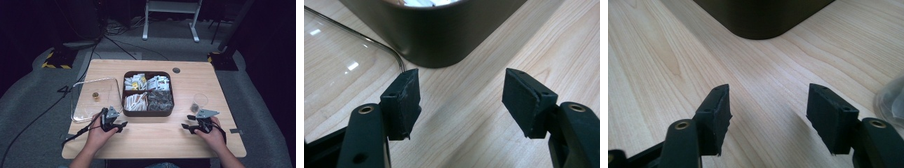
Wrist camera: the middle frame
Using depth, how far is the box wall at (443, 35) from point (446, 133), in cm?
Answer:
7.2 centimetres
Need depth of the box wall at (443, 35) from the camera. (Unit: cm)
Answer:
10.2 centimetres
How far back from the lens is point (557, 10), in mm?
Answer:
175 millimetres
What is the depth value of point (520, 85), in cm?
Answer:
8.5 centimetres
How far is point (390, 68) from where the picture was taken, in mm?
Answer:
138 millimetres
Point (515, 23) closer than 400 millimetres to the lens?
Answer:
yes
